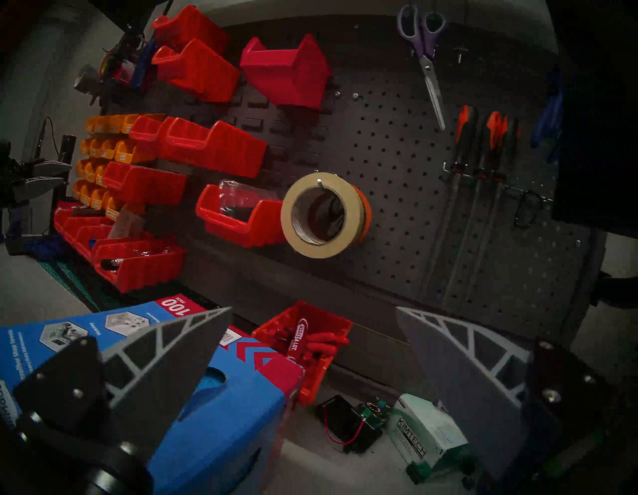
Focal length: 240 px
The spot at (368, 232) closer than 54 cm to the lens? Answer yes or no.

yes

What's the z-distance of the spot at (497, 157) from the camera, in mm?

Depth: 320 mm.

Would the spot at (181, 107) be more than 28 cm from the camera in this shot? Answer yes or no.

yes

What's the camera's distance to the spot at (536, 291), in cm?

About 32.4 cm.

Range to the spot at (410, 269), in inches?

I'd estimate 15.6 in.

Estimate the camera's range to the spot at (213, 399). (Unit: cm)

Maybe 15.2 cm.

